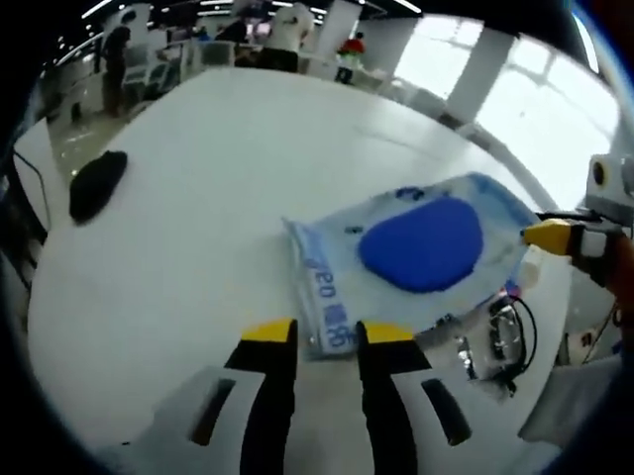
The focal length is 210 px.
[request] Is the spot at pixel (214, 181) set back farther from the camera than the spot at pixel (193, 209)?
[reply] Yes
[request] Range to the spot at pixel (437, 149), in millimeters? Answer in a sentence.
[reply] The z-distance from the camera to the spot at pixel (437, 149) is 509 mm.
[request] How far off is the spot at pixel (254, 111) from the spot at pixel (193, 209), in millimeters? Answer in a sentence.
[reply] The spot at pixel (193, 209) and the spot at pixel (254, 111) are 254 mm apart.
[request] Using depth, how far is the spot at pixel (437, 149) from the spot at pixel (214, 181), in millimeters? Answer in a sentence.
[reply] From the spot at pixel (437, 149) to the spot at pixel (214, 181) it is 570 mm.
